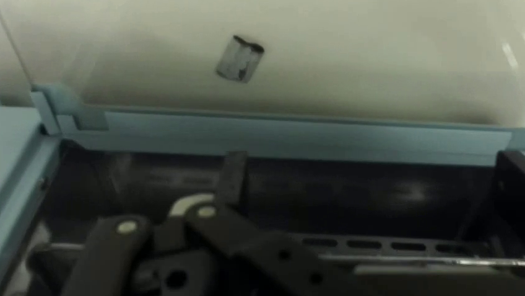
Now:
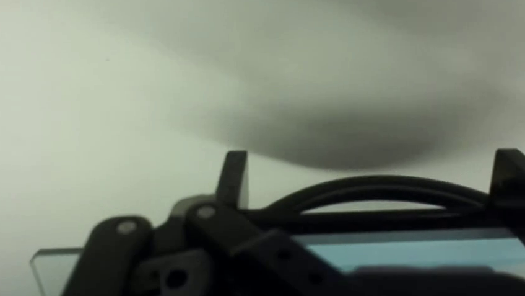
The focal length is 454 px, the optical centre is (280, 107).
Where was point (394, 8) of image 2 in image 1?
out of view
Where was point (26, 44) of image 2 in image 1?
out of view
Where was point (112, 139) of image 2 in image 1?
out of view
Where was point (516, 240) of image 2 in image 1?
moved
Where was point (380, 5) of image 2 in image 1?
out of view
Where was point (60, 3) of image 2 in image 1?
out of view
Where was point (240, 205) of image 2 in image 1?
on the gripper
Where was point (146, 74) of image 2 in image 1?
out of view
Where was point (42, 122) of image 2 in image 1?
out of view
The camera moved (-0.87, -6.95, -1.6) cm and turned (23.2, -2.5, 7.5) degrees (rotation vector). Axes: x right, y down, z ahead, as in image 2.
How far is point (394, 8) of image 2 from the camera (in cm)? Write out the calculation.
Match in image 1: out of view, so can't triangulate
Estimated depth ≈ 18.5 cm
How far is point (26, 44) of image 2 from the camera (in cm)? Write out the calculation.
Match in image 1: out of view, so can't triangulate
Estimated depth ≈ 19.0 cm
